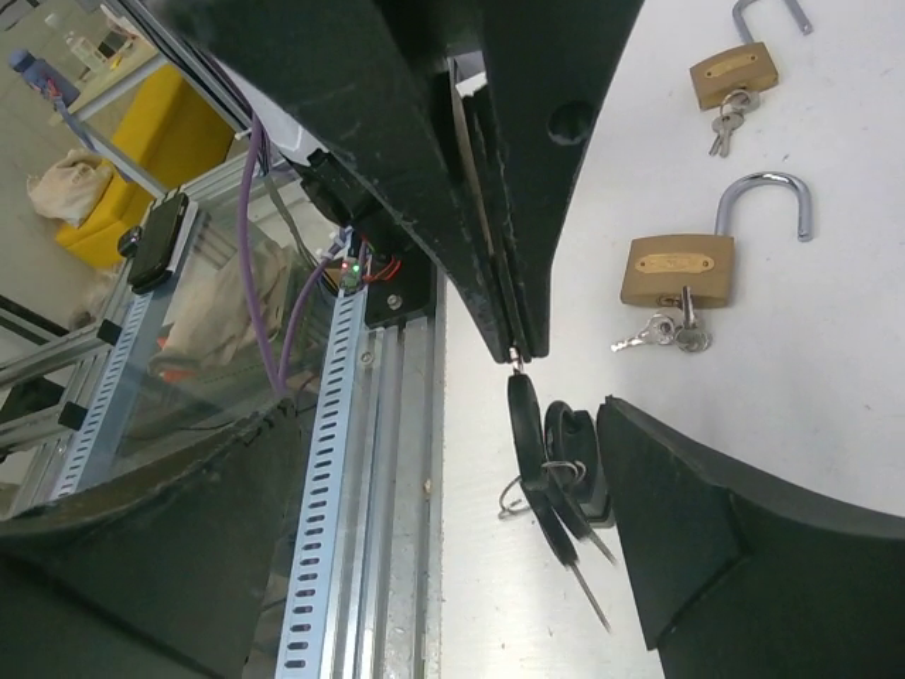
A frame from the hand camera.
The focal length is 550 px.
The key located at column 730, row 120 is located 15.5 inches from the end effector's fingertips.
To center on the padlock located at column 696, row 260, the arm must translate right.
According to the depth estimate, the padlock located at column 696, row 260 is 14.0 inches from the camera.
